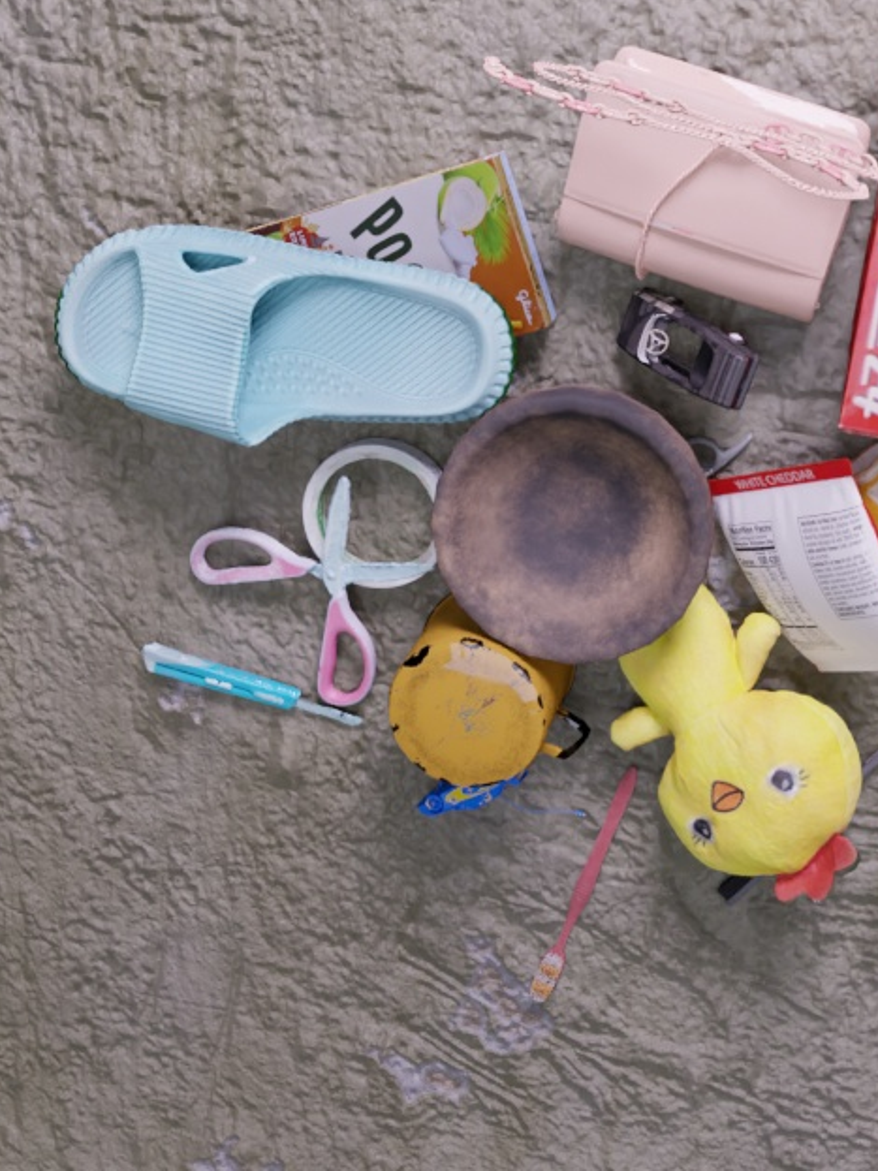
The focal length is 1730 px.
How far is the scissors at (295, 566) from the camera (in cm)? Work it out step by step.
Edges: (202, 534), (366, 696)
Physical span across the view ≈ 14.4 cm
Apparent span = √((366 − 202)² + (696 − 534)²) = 231 px
Distance = focal length × physical span ÷ apparent span = 1730 × 14.4 ÷ 231 = 107.8 cm
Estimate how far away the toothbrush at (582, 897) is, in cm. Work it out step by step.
Edges: (638, 770), (536, 1001)
Physical span across the view ≈ 16.5 cm
Apparent span = √((638 − 536)² + (1001 − 770)²) = 253 px
Distance = focal length × physical span ÷ apparent span = 1730 × 16.5 ÷ 253 = 112.8 cm
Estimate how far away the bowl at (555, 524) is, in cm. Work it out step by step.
Edges: (431, 524), (714, 524)
Physical span across the view ≈ 16.4 cm
Apparent span = 714 − 431 = 283 px
Distance = focal length × physical span ÷ apparent span = 1730 × 16.4 ÷ 283 = 100.3 cm
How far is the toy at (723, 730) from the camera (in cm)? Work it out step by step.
Edges: (655, 640), (827, 895)
Physical span across the view ≈ 18.7 cm
Apparent span = √((827 − 655)² + (895 − 640)²) = 308 px
Distance = focal length × physical span ÷ apparent span = 1730 × 18.7 ÷ 308 = 105.0 cm
